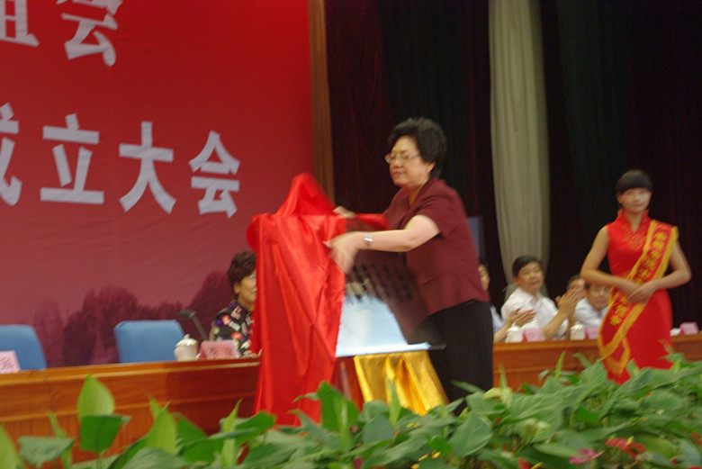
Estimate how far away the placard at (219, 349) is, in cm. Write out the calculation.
Endpoints: (199, 354), (239, 353)
True span ~ 17.9 cm
Apparent span = sqrt((239 - 199)**2 + (354 - 353)**2) = 40 px
Focal length ~ 1460 px
Depth = focal length * true span / apparent span = 1460 * 17.9 / 40 = 653.3 cm
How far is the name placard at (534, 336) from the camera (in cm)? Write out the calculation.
Endpoints: (523, 335), (544, 335)
True span ~ 12.6 cm
Apparent span = 544 - 523 = 21 px
Depth = focal length * true span / apparent span = 1460 * 12.6 / 21 = 876.0 cm
